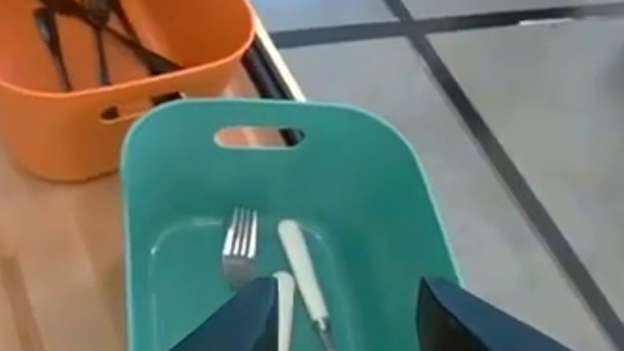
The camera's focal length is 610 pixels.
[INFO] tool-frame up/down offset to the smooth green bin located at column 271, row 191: 9.2 cm down
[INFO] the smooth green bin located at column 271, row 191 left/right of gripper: left
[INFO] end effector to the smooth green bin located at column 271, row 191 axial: 33.1 cm
